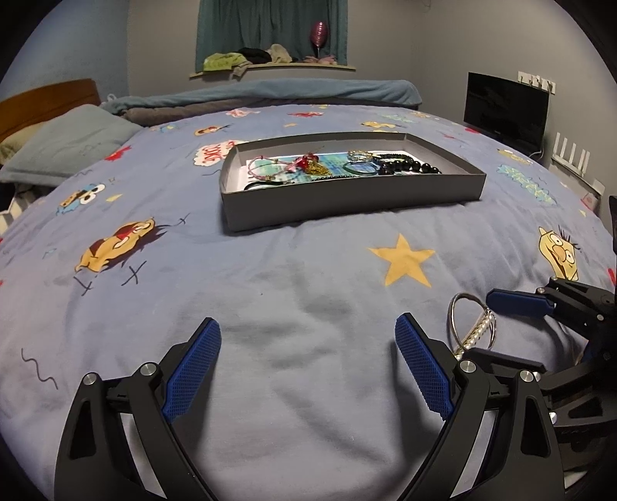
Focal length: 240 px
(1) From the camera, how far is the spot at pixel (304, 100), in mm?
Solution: Depth: 1023 millimetres.
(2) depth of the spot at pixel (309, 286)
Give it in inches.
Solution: 5.5 inches from the camera.
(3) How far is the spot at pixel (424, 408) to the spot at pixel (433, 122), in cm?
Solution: About 99.9 centimetres apart.
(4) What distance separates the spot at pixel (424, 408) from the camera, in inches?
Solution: That's 3.7 inches.
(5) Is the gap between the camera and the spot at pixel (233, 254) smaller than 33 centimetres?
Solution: Yes
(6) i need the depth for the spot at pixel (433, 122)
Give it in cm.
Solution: It's 74.9 centimetres away.
